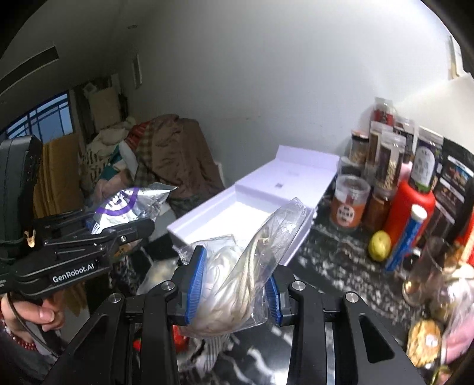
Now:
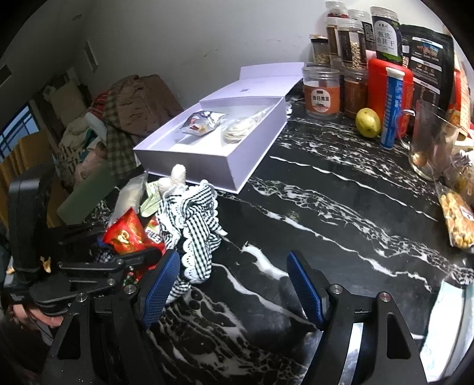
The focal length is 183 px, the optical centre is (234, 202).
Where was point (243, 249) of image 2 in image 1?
[249, 351]
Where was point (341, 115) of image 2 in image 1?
[359, 227]
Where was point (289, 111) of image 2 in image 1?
[315, 215]
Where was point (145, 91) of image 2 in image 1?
[182, 136]
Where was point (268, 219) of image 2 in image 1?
[271, 333]
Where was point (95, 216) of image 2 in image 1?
[119, 272]
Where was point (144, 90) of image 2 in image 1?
[181, 134]
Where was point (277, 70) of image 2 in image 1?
[312, 160]
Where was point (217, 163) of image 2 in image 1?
hidden
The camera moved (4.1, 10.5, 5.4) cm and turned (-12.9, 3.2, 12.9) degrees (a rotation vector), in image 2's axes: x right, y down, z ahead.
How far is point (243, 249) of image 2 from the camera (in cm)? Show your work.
Match in image 1: (249, 351)
Lens distortion: too large to triangulate
Depth ≈ 18.1 cm
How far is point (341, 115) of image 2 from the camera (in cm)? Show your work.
Match in image 1: (359, 227)
Lens distortion: too large to triangulate
Depth ≈ 33.3 cm
